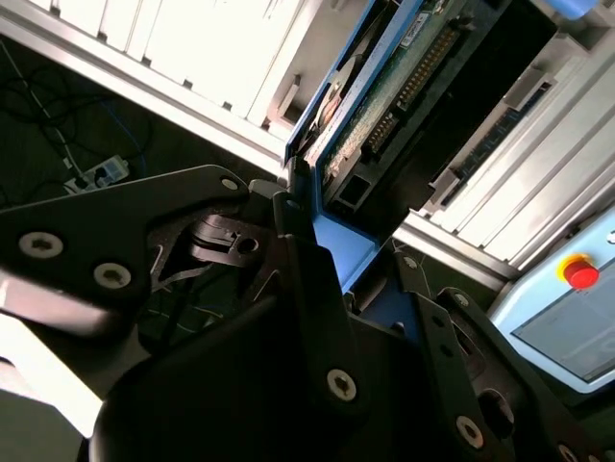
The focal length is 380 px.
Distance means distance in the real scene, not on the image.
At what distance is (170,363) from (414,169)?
9.1cm

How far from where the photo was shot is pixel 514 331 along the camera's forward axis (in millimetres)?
455

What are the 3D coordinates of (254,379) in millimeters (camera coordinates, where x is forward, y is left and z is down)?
(66, 9, 26)

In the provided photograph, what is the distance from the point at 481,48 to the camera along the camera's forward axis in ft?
0.339

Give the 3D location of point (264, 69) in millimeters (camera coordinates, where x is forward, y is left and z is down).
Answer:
(340, 37, -142)

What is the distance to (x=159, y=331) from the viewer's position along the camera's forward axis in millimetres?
1606

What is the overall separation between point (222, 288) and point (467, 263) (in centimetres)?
120.7

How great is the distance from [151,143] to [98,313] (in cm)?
129.1

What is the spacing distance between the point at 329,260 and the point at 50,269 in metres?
0.059

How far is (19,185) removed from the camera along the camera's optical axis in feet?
4.271

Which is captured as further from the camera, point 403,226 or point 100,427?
point 403,226

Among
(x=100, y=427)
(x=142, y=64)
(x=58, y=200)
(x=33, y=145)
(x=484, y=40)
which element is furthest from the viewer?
(x=33, y=145)

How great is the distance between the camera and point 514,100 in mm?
331

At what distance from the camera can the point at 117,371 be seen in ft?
0.209

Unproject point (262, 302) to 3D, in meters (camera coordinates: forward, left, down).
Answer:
(0.084, 0.010, 0.016)

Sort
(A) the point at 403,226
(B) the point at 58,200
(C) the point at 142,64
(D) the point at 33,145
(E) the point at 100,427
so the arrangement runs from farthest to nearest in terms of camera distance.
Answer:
(D) the point at 33,145 > (A) the point at 403,226 > (C) the point at 142,64 > (B) the point at 58,200 > (E) the point at 100,427

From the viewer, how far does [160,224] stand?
85 mm

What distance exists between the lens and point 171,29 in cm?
32.3

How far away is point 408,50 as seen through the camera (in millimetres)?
121

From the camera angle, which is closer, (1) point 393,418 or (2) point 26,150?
(1) point 393,418

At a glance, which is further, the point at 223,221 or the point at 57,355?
the point at 223,221

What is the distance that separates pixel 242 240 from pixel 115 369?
5.2cm

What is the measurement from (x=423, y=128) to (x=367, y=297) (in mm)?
57
